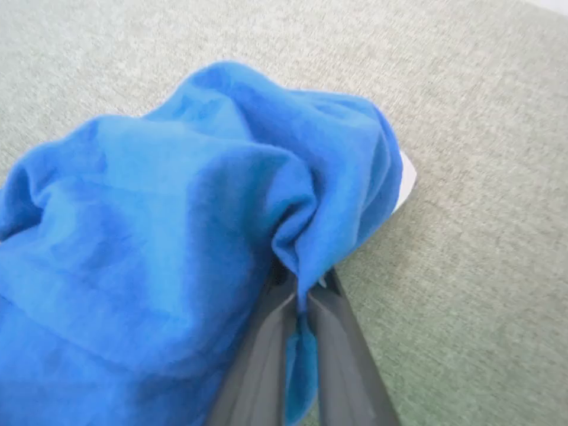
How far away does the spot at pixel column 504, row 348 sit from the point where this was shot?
around 11.0 cm
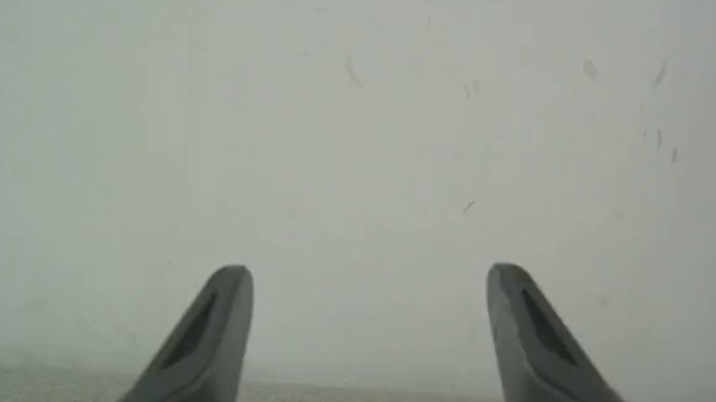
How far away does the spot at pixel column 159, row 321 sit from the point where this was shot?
around 56.2 cm
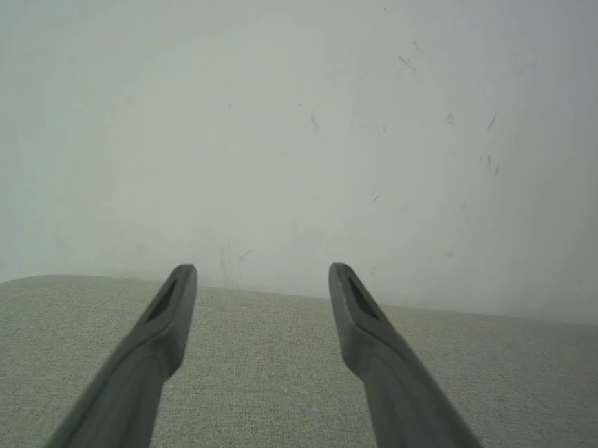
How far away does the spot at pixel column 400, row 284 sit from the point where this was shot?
around 61.6 cm
